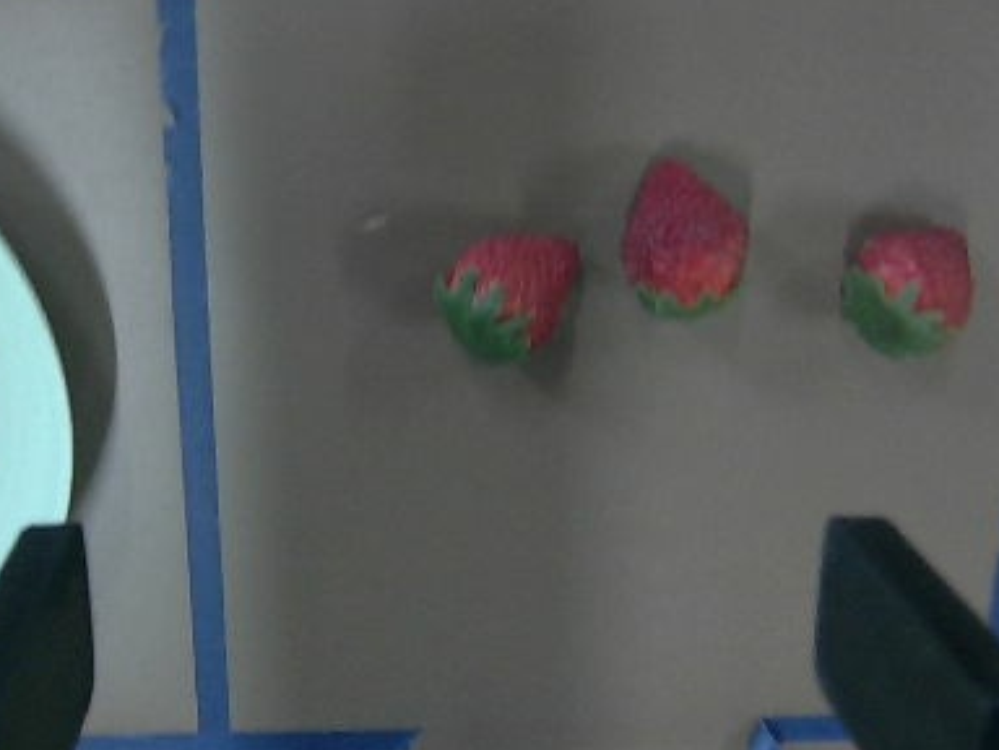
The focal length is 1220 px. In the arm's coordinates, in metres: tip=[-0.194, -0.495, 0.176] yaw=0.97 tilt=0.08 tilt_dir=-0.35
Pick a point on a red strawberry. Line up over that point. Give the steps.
Red strawberry: at (503, 298)
Spot straight below the gripper: (406, 218)
Offset right in the picture ≈ 0.024 m
Offset up in the picture ≈ -0.014 m
Picture right, in the arm's axes = (cos(yaw), sin(yaw)) = (cos(0.97), sin(0.97)) = (0.565, 0.825)
Picture up, in the arm's axes = (-sin(yaw), cos(yaw)) = (-0.825, 0.565)
Move = offset right × picture right + offset up × picture up = 0.024 × (0.565, 0.825) + (-0.014) × (-0.825, 0.565) = (0.025, 0.012) m
New position = tip + move = (-0.194, -0.495) + (0.025, 0.012) = (-0.169, -0.483) m
Length of the move = √(0.025² + 0.012²) = 0.028 m
Already lined up (within 0.02 m)? 0.028 ≥ 0.02, so no
